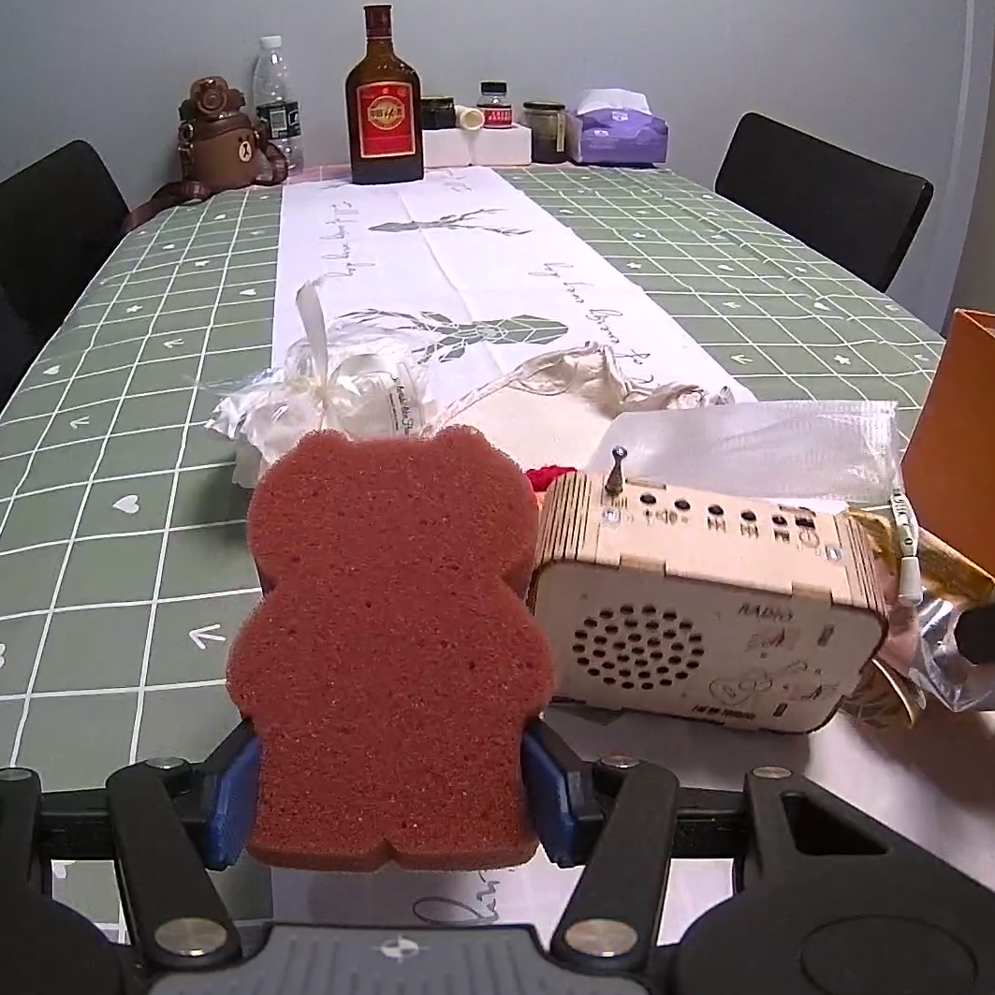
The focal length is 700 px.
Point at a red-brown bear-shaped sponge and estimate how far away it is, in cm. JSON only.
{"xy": [391, 654], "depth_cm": 14.2}
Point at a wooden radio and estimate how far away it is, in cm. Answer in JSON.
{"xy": [695, 607], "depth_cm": 19.0}
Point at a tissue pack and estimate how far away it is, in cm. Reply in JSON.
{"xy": [616, 125], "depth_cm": 86.9}
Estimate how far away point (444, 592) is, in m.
0.149
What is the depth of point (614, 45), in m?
0.838
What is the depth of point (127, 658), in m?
0.263
